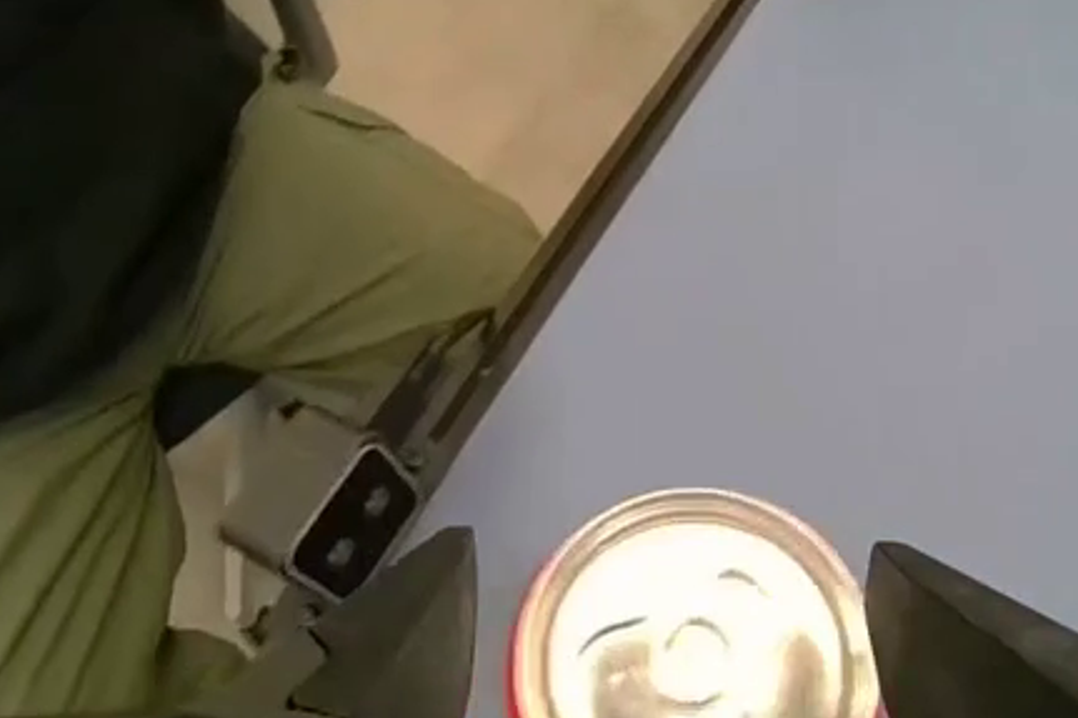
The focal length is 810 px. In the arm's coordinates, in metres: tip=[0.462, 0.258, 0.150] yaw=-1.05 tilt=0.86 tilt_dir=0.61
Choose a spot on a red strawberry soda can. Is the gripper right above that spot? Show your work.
Red strawberry soda can: at (696, 674)
Spot straight below the gripper: (688, 617)
Gap right in the image ≈ 0.001 m
Gap up in the image ≈ -0.009 m
Image right, in the arm's axes = (cos(yaw), sin(yaw)) = (cos(-1.05), sin(-1.05)) = (0.498, -0.867)
Image up, in the arm's axes = (-sin(yaw), cos(yaw)) = (0.867, 0.498)
Move = gap right × image right + gap up × image up = 0.001 × (0.498, -0.867) + (-0.009) × (0.867, 0.498) = (-0.007, -0.005) m
New position = tip + move = (0.462, 0.258) + (-0.007, -0.005) = (0.455, 0.253) m
Length of the move = √((-0.007)² + (-0.005)²) = 0.009 m
Lined up (within 0.02 m)? 0.009 < 0.02, so yes
